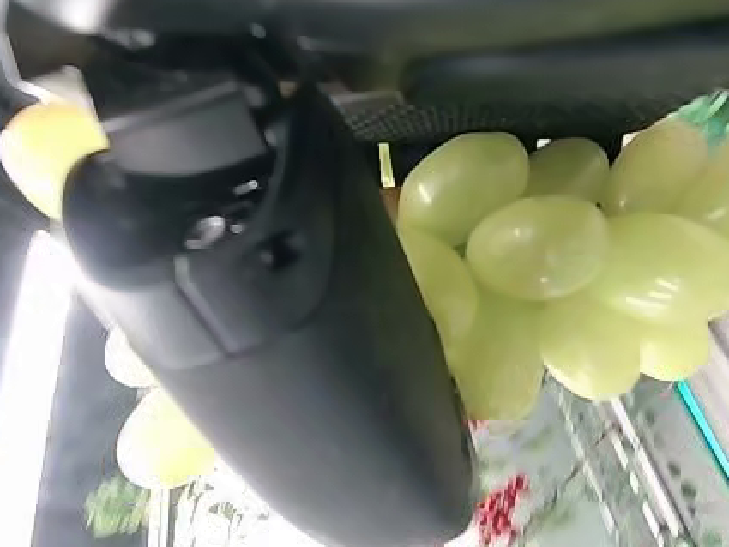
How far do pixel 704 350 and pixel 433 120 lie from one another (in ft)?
0.285

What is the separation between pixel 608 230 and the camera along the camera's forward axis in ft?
0.344

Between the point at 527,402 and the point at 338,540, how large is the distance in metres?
0.049

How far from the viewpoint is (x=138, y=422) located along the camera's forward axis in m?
0.118

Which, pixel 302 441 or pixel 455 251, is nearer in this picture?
pixel 302 441

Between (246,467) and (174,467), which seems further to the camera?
(174,467)

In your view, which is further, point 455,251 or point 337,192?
point 455,251

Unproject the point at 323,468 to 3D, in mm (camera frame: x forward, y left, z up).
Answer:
(78, 6, -30)

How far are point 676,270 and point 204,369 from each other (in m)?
0.091

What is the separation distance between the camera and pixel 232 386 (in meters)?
0.067

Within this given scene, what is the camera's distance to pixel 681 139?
11.5cm

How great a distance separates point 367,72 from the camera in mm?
65

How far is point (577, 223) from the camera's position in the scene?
100 mm

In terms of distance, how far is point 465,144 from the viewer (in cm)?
10.9

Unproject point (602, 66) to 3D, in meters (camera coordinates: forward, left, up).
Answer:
(0.061, -0.029, 0.026)

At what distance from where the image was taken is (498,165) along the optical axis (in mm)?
108

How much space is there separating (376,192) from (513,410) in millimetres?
63

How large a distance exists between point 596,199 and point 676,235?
2.2 cm

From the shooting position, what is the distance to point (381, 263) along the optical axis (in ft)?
0.224

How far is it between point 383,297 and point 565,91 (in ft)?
0.122

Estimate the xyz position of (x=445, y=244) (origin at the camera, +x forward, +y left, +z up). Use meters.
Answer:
(0.110, -0.017, 0.007)
